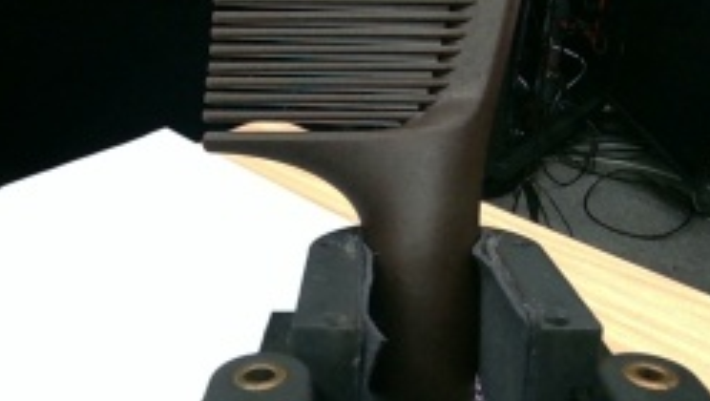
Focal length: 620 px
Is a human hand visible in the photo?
No

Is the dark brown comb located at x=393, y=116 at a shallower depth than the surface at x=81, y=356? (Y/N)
Y

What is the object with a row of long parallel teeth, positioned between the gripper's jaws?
A comb

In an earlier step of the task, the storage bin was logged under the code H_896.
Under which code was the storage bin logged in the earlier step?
H_896

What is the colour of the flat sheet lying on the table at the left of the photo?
White

